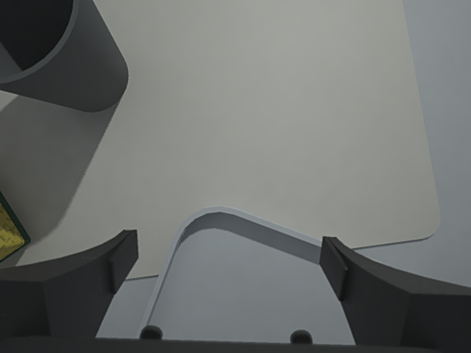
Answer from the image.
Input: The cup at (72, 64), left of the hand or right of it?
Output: The cup at (72, 64) is positioned to the gripper's left.
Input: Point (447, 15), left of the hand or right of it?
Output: Point (447, 15) is positioned to the gripper's right.
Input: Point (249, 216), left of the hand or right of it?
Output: Point (249, 216) is positioned to the gripper's right.
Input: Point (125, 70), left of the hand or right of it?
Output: Point (125, 70) is positioned to the gripper's left.
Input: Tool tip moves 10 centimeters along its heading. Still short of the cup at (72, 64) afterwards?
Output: no
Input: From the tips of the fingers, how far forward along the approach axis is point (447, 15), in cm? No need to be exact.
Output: Depth-wise, along the approach, point (447, 15) lies in front of the fingers by 15 centimeters.
